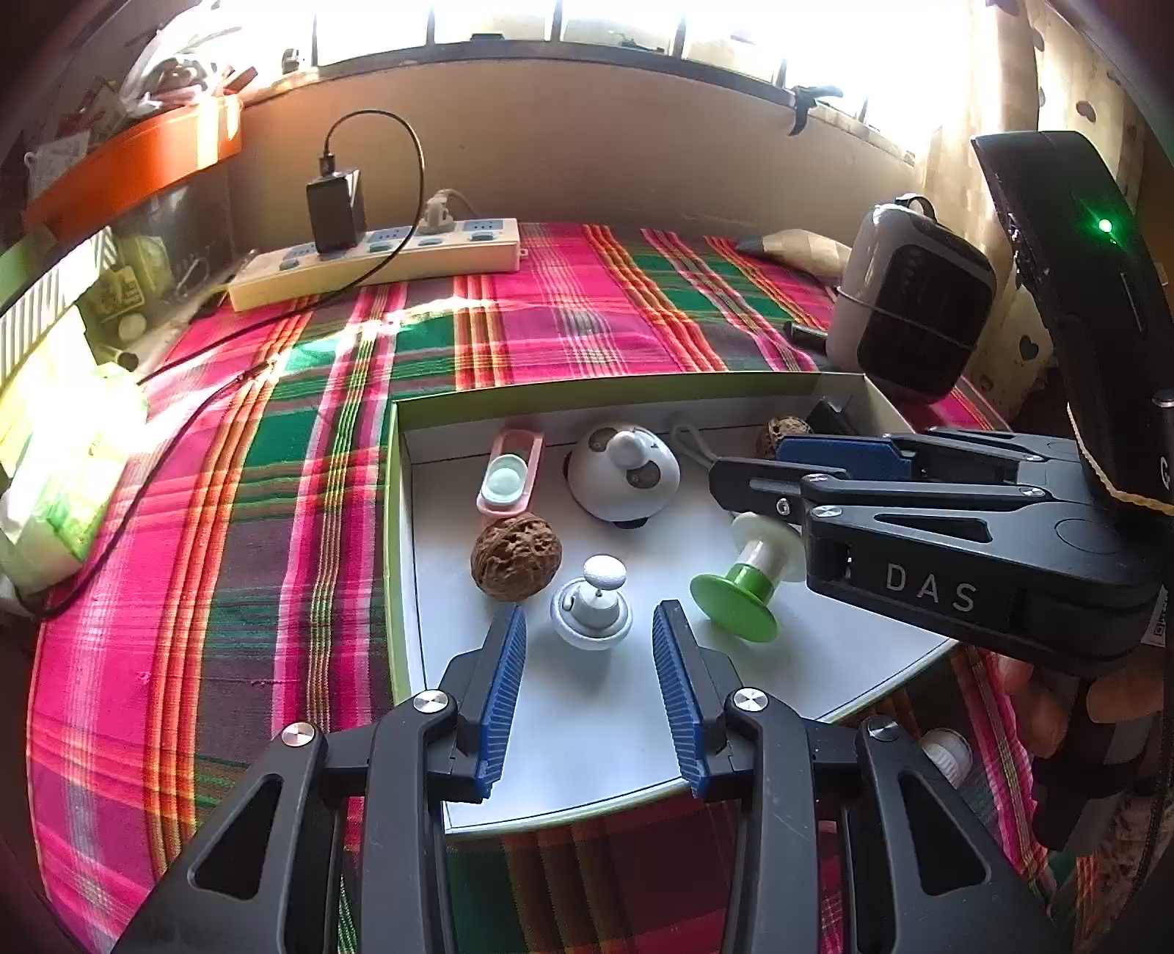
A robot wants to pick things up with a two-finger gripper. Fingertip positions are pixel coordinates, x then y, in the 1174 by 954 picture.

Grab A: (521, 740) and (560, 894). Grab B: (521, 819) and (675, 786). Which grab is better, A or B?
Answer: A

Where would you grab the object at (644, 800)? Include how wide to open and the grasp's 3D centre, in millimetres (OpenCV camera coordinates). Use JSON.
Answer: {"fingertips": [[548, 773], [571, 857]], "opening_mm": 26, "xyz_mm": [-7, 86, 101]}

